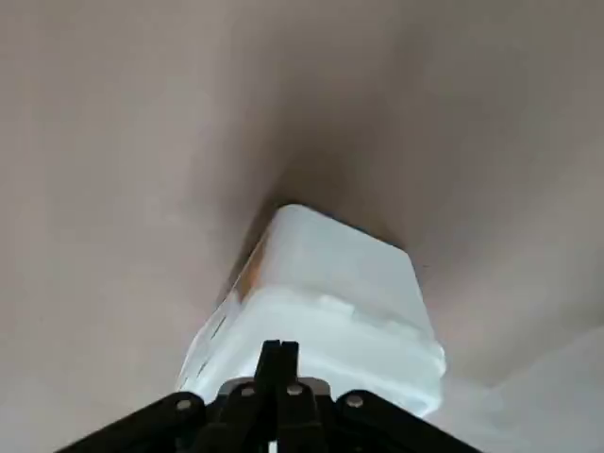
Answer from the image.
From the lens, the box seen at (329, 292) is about 24.0 cm away.
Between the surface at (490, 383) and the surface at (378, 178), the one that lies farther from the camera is the surface at (490, 383).
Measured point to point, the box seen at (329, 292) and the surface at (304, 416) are 14.7 cm apart.
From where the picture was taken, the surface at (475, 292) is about 37.1 cm away.
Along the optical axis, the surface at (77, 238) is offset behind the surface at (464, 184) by 6.1 cm.
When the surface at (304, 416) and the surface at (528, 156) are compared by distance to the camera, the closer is the surface at (304, 416).
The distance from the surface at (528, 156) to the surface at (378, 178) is 11.2 cm.
